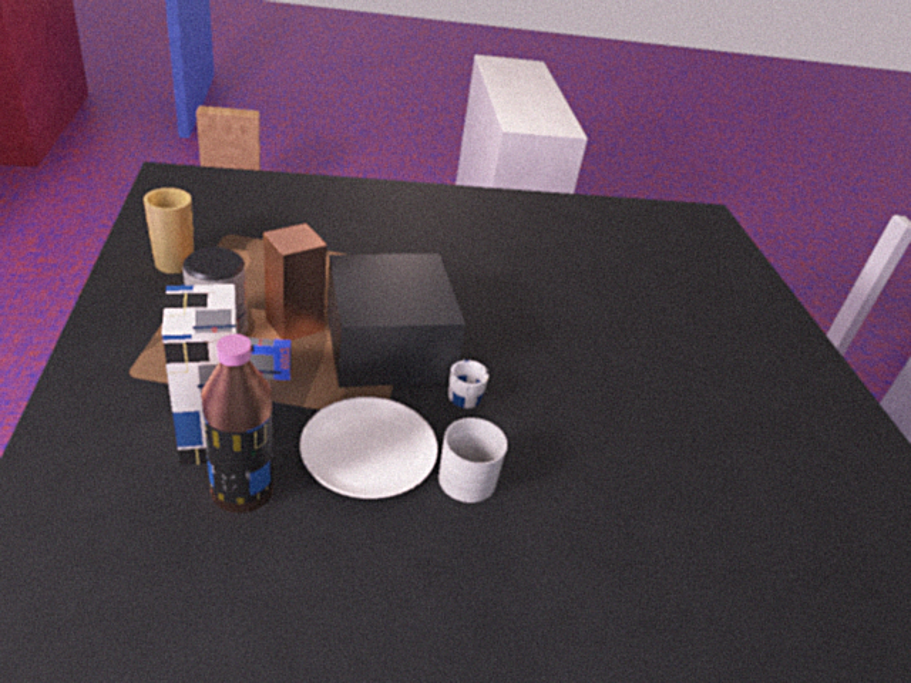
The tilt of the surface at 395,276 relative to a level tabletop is 0°.
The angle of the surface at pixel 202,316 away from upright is 90°.
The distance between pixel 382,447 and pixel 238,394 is 23.0 cm.
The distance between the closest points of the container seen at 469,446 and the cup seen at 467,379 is 8.2 cm.
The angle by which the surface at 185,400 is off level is 90°.
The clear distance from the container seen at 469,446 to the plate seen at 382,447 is 0.8 cm.
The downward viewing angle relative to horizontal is 38°.
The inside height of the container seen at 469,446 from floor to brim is 6.2 cm.
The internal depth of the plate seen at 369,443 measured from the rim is 1.1 cm.
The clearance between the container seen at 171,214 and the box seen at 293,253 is 16.1 cm.
